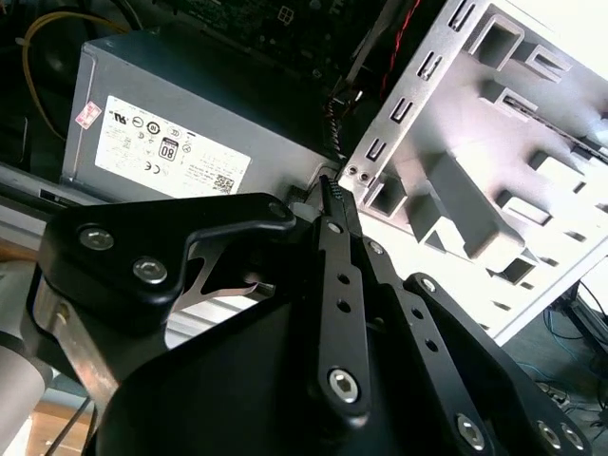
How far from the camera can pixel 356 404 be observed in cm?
6.3

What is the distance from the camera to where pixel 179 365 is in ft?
0.21

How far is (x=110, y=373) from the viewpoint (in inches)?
2.62

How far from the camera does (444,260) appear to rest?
43.3 centimetres

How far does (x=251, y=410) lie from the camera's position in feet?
0.20

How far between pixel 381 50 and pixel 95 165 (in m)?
0.16

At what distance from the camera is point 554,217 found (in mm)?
387

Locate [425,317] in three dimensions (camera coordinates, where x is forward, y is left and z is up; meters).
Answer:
(0.096, -0.031, -0.024)

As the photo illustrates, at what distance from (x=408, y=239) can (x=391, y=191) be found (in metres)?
0.08

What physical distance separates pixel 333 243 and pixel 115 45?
0.16 m

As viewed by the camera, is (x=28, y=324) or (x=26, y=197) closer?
(x=28, y=324)

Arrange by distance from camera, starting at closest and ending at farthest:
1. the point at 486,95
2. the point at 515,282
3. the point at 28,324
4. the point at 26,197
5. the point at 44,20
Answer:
the point at 28,324
the point at 26,197
the point at 44,20
the point at 486,95
the point at 515,282

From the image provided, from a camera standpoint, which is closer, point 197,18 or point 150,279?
point 150,279

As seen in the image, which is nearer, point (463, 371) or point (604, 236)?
point (463, 371)

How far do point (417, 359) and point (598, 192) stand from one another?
16.53 inches

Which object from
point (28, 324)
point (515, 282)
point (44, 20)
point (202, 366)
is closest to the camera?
point (202, 366)

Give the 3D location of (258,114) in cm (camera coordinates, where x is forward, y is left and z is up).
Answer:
(20.7, 2.4, 6.1)

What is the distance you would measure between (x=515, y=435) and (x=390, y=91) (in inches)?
5.56

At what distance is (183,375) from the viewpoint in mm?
62

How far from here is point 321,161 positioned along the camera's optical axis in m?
0.20

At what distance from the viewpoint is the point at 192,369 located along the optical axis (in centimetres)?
6.4

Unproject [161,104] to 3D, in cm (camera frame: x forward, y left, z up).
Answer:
(18.9, 7.2, 6.1)

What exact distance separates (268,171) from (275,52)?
14.9 cm
